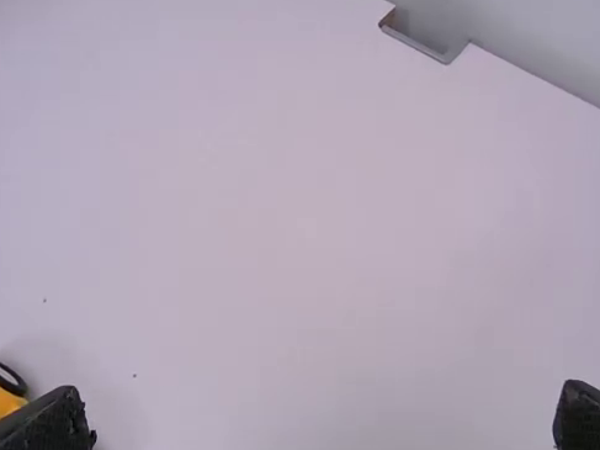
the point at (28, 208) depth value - 11.8 in
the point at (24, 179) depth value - 12.2 in
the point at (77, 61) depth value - 14.0 in
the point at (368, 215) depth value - 11.4 in
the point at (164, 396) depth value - 9.6 in
